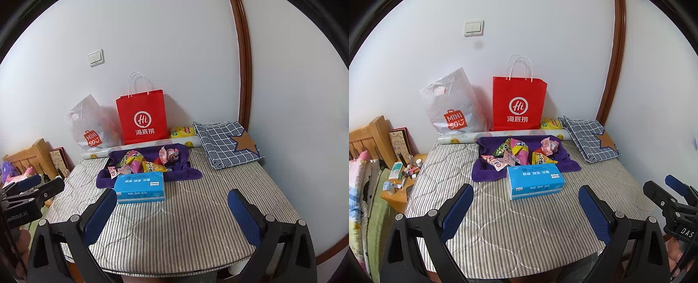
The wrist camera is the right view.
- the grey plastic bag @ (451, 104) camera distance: 45.6 cm.
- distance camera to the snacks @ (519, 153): 44.1 cm.
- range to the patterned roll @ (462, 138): 53.6 cm.
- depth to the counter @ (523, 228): 29.1 cm.
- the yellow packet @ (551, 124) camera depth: 71.6 cm.
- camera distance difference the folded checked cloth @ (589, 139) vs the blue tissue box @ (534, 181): 28.9 cm.
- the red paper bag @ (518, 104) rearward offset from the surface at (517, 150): 13.4 cm.
